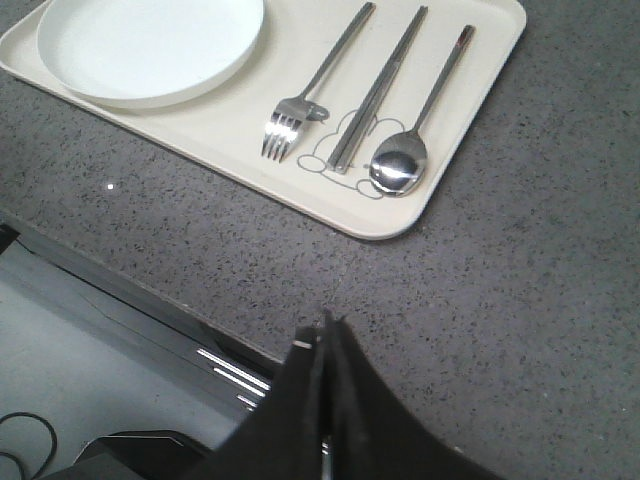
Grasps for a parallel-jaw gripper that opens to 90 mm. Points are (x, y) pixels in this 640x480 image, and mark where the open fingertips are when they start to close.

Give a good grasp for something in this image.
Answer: [[268, 109], [319, 133]]

